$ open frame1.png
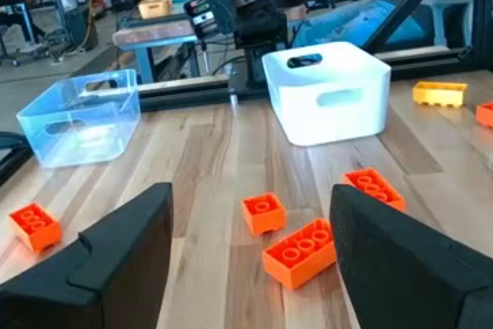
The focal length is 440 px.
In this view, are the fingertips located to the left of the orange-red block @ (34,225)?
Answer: No
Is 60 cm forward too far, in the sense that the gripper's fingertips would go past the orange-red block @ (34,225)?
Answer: Yes
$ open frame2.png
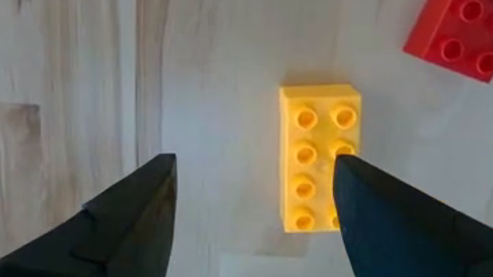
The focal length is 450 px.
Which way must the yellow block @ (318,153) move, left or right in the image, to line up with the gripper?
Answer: Left
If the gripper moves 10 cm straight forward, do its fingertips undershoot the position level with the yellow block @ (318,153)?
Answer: No
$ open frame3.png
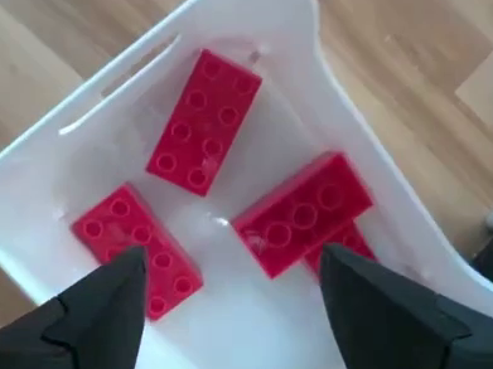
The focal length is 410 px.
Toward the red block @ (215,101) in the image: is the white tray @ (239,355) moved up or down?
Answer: Up
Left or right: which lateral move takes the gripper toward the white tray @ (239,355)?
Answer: Right
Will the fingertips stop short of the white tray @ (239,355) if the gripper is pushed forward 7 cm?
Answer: Yes
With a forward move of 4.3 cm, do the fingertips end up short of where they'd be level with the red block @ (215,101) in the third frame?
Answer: Yes
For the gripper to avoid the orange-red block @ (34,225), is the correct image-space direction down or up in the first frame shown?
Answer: Up
